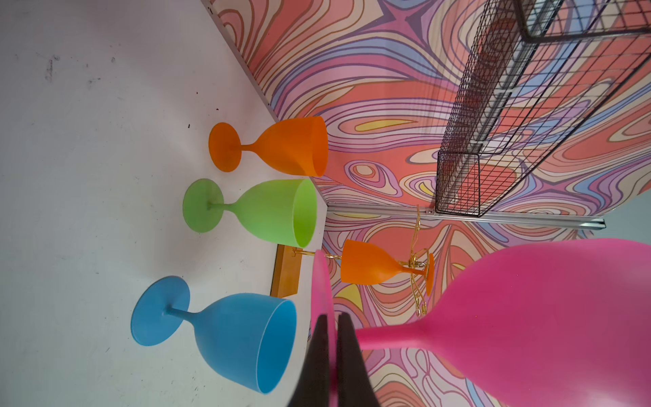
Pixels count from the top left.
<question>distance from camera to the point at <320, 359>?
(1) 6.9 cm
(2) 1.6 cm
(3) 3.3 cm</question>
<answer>1</answer>
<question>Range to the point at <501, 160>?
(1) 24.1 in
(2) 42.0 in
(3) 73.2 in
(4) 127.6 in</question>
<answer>1</answer>
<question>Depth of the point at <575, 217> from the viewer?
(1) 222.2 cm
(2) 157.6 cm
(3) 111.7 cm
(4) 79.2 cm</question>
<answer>4</answer>
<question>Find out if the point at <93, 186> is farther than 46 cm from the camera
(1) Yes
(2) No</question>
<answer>2</answer>
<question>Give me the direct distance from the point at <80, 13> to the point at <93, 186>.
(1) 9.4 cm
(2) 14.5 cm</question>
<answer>2</answer>
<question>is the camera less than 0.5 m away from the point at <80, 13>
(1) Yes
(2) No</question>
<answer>1</answer>
